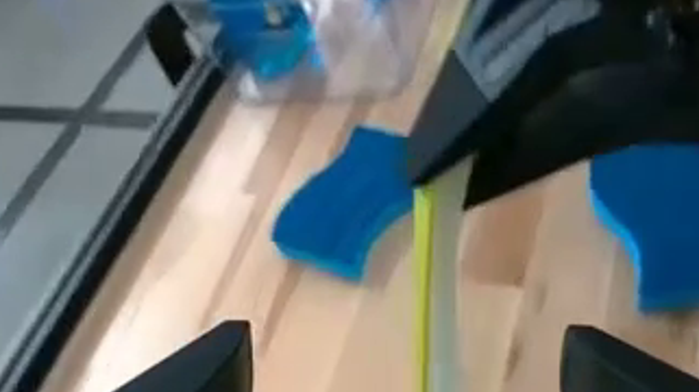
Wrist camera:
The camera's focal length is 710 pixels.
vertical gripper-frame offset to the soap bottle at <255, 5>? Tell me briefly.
Just 1.7 inches up.
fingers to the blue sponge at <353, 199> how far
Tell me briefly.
13.4 inches, roughly.
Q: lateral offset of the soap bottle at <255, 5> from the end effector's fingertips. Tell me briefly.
Maybe 3.3 inches left.
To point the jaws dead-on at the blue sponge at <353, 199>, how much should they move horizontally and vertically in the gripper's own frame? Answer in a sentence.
Shift 0.5 inches left and 2.8 inches down.
